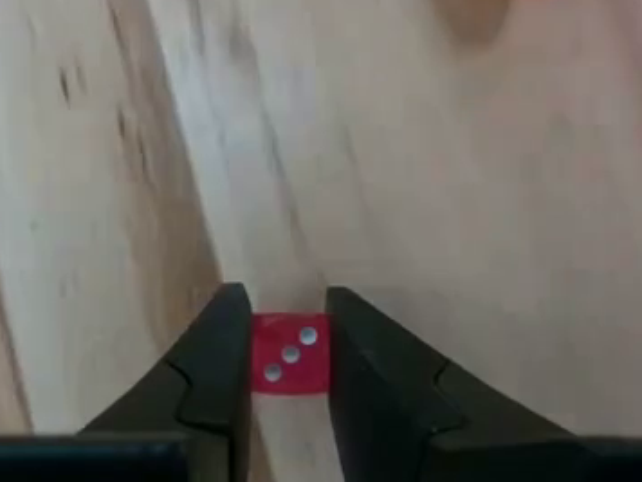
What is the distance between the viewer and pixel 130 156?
0.123m

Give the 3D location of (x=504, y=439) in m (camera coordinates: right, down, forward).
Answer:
(0.018, 0.020, 0.062)

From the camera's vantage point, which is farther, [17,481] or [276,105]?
[276,105]

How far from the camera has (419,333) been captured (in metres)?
0.124

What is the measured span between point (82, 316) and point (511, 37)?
0.362ft

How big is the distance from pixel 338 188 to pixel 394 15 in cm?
4.1

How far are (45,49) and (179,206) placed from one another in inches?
1.90

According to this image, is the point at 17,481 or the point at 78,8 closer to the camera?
the point at 17,481

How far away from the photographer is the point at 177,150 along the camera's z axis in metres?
0.124

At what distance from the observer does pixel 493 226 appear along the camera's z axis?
5.02 inches

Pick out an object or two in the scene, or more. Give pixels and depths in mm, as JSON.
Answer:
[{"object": "small red white-pipped die", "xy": [287, 352], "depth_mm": 100}, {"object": "light wooden tabletop", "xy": [15, 165], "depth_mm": 121}]

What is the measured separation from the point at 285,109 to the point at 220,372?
7.0 cm

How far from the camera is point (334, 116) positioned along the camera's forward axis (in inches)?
5.01

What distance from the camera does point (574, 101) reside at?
0.431 ft

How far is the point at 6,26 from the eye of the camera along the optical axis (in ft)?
0.406

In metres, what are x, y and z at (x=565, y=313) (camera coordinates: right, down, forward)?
(0.048, 0.014, 0.127)

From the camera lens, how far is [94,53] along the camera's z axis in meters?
0.125
